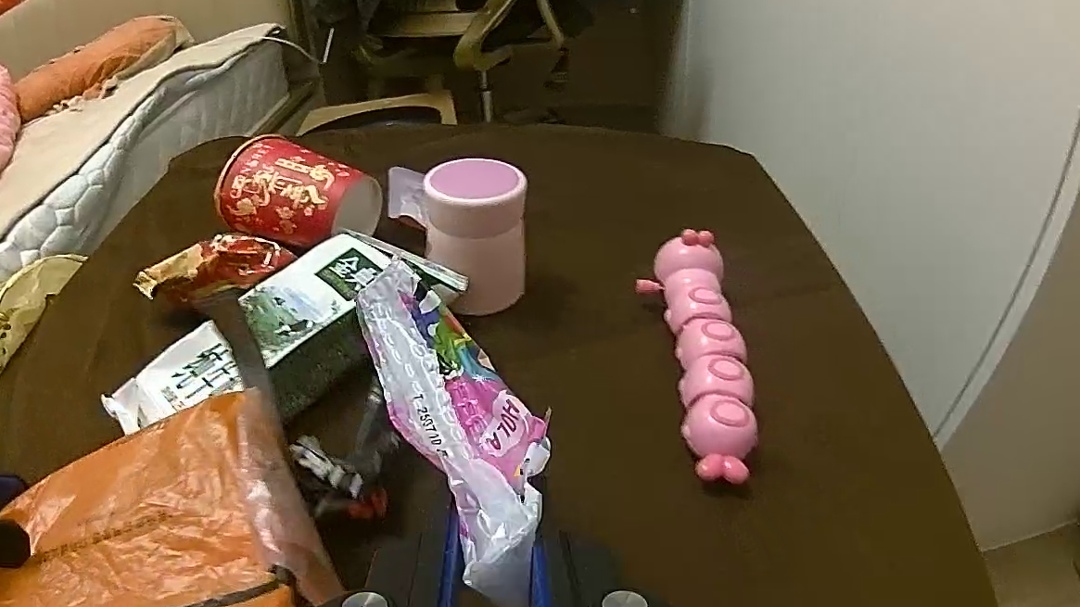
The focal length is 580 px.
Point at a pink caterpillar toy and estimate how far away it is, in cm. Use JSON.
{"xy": [719, 427], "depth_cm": 21.3}
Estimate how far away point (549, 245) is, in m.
0.34
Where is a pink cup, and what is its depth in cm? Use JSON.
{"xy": [472, 197], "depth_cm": 25.6}
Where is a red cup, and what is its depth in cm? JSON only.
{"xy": [282, 189], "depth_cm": 30.1}
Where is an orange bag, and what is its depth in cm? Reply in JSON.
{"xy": [184, 527], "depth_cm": 16.0}
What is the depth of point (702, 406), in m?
0.22
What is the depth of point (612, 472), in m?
0.23
